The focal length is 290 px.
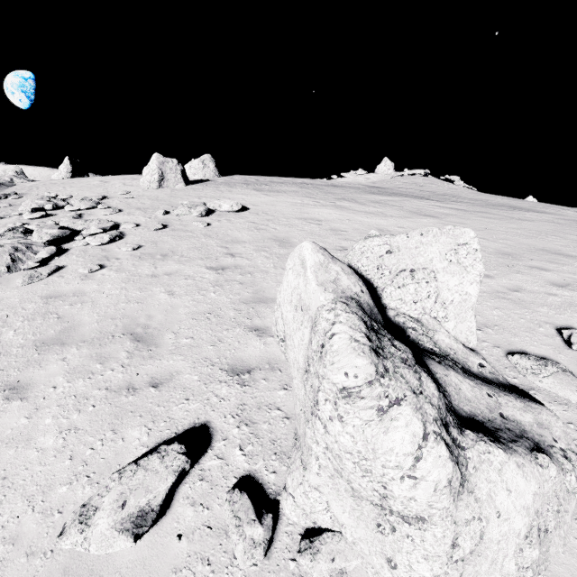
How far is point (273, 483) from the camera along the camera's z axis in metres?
3.51

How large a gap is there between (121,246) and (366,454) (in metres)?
10.7

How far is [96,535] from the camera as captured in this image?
2.88 m

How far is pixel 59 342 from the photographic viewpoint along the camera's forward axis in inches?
229

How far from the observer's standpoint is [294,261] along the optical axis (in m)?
3.39

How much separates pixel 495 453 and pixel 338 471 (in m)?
1.47

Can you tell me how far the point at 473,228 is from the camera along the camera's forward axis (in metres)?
12.1

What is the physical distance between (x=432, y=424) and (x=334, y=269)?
5.63 ft

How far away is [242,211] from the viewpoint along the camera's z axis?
14.5m

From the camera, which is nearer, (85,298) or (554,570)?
(554,570)

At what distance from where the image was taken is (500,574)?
103 inches

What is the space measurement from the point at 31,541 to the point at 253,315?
4434 mm

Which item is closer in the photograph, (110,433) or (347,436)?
(347,436)

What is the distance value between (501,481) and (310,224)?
1093cm

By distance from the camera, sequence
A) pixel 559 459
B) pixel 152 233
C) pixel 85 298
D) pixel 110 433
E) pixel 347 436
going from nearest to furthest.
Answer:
pixel 347 436
pixel 559 459
pixel 110 433
pixel 85 298
pixel 152 233

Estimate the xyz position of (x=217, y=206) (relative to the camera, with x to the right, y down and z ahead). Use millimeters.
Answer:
(-3511, -4092, 14312)

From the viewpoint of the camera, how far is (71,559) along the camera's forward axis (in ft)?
9.70

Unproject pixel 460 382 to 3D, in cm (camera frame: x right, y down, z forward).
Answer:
(221, 121, 371)

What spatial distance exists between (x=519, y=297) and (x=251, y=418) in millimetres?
6900

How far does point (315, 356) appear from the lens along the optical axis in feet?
9.20

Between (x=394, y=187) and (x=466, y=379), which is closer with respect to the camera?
(x=466, y=379)

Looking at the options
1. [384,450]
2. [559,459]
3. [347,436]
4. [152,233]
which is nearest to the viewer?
[384,450]

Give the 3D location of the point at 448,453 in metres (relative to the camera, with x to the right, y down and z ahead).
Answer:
(1.25, 1.29, 2.25)
